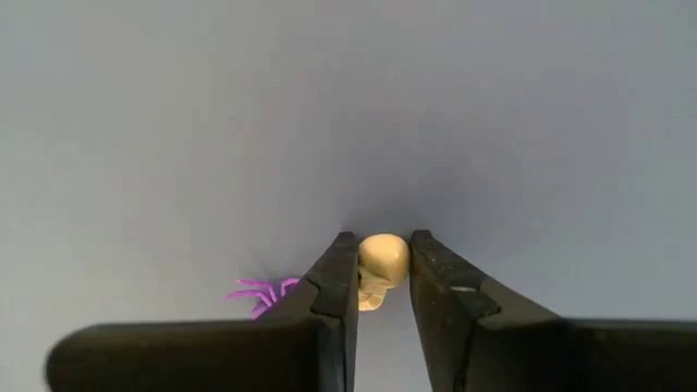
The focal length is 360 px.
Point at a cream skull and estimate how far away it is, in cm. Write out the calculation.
Location: (383, 249)
Edge pixels: (383, 234), (383, 298)
Apparent span = 298 − 234 = 64 px
Actual span ≈ 1.8 cm
Depth = focal length × actual span / apparent span = 360 × 1.8 / 64 = 10.1 cm
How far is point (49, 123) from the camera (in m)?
0.093
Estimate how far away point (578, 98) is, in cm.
8.6
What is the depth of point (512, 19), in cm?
8.2
